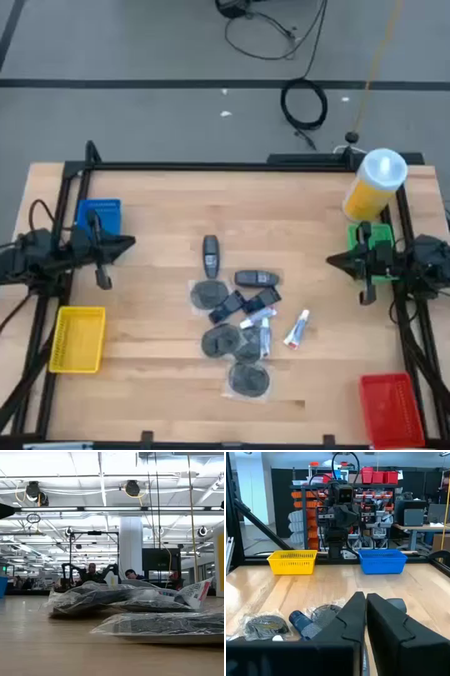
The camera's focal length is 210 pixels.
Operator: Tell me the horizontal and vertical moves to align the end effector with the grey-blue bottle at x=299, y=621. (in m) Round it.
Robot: Left by 0.09 m, down by 0.17 m.
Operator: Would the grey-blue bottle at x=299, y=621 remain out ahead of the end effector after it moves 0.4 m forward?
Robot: No.
